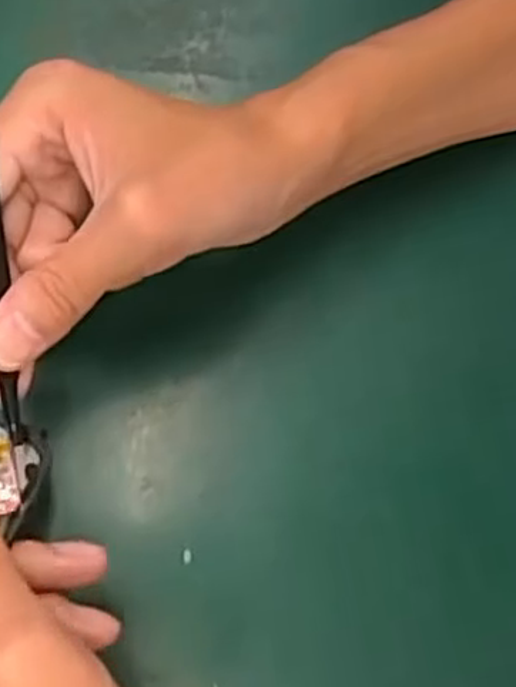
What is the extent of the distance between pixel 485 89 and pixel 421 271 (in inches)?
3.06

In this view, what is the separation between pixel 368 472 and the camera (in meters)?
0.370

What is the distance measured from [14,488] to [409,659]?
15.2 cm

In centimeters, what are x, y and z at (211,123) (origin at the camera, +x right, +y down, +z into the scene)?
(-1.5, -7.3, 30.6)

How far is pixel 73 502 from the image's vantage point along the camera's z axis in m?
0.352

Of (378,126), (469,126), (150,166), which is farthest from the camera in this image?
(469,126)

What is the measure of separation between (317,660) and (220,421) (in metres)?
0.087

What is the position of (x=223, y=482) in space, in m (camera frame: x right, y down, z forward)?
(-0.014, 0.049, 0.363)

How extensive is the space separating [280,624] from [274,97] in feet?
0.603

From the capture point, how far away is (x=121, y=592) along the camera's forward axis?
1.141 ft

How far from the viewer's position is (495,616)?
14.24 inches

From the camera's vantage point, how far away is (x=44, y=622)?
0.258m

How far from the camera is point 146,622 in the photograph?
34.6 cm

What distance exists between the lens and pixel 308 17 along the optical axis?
43.0cm

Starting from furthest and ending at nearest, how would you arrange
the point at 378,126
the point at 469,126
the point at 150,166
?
the point at 469,126 → the point at 378,126 → the point at 150,166

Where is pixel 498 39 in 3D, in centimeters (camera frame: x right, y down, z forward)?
(9.3, -11.8, 36.1)

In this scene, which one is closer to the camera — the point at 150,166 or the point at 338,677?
the point at 150,166

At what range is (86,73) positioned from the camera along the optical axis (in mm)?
298

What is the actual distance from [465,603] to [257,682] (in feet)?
0.256

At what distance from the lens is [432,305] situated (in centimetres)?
39.0

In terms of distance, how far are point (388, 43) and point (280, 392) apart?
0.139 meters

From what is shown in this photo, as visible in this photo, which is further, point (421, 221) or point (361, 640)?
point (421, 221)
